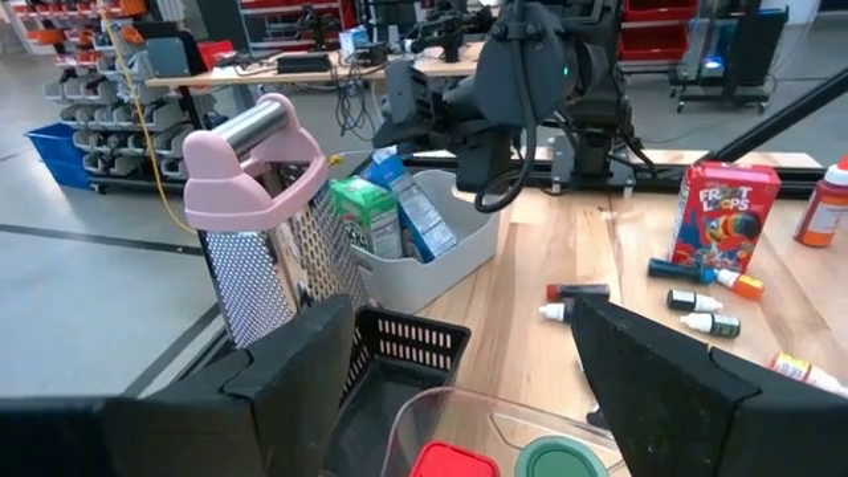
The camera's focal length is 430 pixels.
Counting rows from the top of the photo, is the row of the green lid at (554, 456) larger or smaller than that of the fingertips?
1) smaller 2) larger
2) larger
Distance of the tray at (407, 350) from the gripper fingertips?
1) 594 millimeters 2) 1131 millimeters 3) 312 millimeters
3) 312 millimeters
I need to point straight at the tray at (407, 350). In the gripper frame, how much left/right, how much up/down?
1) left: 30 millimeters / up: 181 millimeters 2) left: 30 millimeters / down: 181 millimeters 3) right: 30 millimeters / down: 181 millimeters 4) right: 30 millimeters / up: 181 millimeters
2) left: 30 millimeters / down: 181 millimeters
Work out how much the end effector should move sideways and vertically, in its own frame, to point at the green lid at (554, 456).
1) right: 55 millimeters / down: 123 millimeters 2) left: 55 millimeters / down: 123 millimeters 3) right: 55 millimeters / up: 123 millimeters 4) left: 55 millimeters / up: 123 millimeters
1) right: 55 millimeters / down: 123 millimeters
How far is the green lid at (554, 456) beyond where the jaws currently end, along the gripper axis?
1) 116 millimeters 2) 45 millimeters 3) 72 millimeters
3) 72 millimeters
